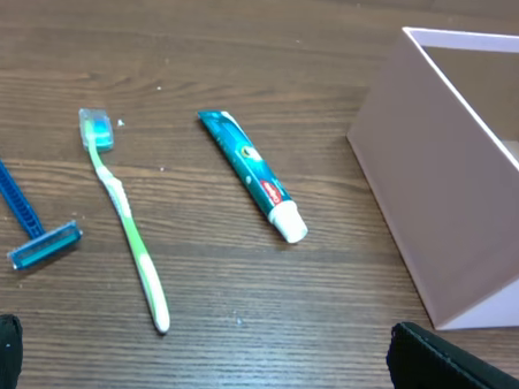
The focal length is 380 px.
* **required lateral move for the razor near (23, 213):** Left.
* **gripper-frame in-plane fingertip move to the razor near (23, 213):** Left: 122 millimetres; down: 42 millimetres.
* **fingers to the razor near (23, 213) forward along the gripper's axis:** 146 millimetres.
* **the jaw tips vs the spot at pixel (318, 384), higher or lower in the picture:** Higher.
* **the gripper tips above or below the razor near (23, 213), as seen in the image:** Below.
